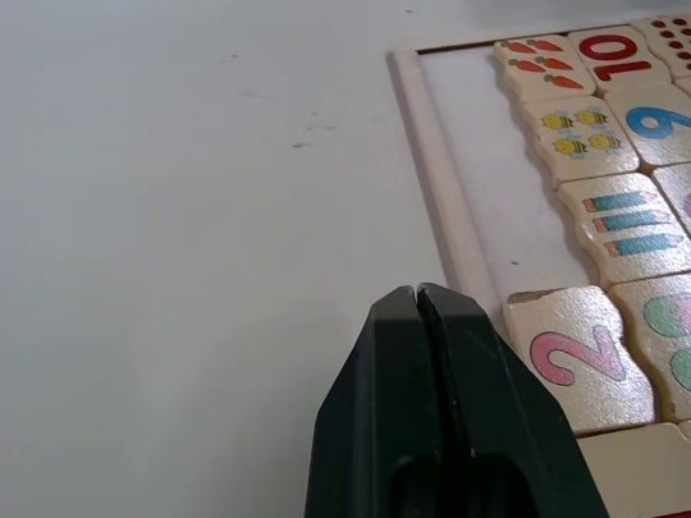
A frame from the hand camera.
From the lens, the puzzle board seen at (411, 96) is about 0.185 meters away.
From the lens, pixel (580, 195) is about 0.148 meters away.
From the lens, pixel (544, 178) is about 0.157 meters away.
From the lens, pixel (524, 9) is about 0.211 meters away.
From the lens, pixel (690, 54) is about 0.179 meters away.
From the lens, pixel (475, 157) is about 0.166 meters away.
